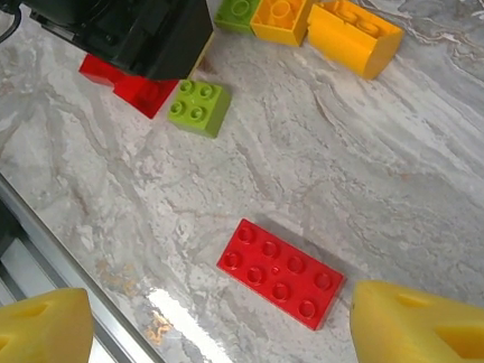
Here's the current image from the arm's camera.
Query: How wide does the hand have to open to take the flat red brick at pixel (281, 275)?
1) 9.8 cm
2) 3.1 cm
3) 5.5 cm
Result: 2
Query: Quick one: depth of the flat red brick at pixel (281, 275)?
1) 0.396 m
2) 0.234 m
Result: 2
